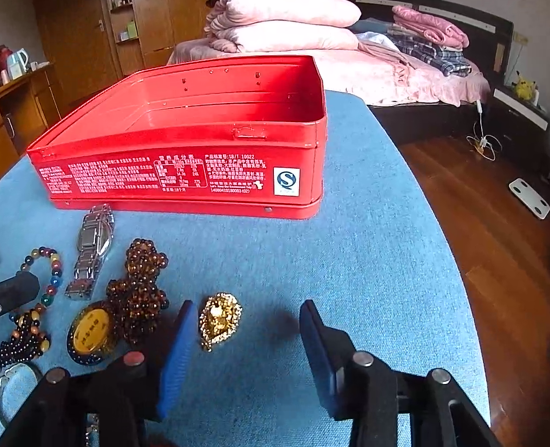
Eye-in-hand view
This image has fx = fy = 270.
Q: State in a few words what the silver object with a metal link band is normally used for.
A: Telling the time
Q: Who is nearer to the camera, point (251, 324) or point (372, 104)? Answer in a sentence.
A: Pretty sure it's point (251, 324).
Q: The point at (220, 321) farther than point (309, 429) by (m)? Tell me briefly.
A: Roughly 0.033 m.
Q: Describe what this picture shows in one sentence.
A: Black gripper fingers are positioned around a small gold ornament on a blue cloth-covered surface, with a watch, beaded jewelry and a red box nearby and a bed with pink bedding in the background.
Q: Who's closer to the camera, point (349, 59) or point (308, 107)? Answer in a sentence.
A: Point (308, 107) is the nearer one.
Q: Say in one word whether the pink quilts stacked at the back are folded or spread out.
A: Folded
